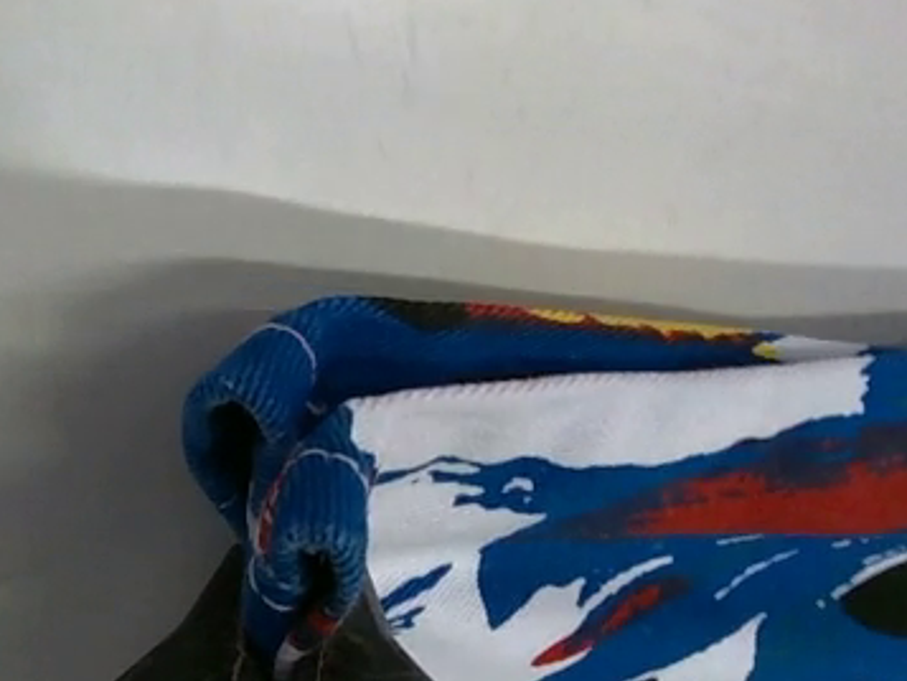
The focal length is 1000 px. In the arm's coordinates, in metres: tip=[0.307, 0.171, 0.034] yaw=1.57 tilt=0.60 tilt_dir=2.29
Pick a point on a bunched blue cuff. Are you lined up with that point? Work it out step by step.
Bunched blue cuff: pixel (288, 509)
Going straight down, the gripper lands at: (253, 512)
Offset right in the image ≈ -0.012 m (as if seen from straight overhead; perspective puts the point's pixel right of the landing spot)
Offset up in the image ≈ 0.027 m
Image right, in the arm's axes = (cos(yaw), sin(yaw)) = (cos(1.57), sin(1.57)) = (0.001, 1.000)
Image up, in the arm's axes = (-sin(yaw), cos(yaw)) = (-1.000, 0.001)
Move = offset right * image right + offset up * image up = -0.012 * (0.001, 1.000) + 0.027 * (-1.000, 0.001) = (-0.027, -0.012) m
New position = tip + move = (0.307, 0.171) + (-0.027, -0.012) = (0.280, 0.159) m
Distance to move = sqrt((-0.027)^2 + (-0.012)^2) = 0.030 m
Lined up (within 0.02 m)? 0.030 >= 0.02, so no
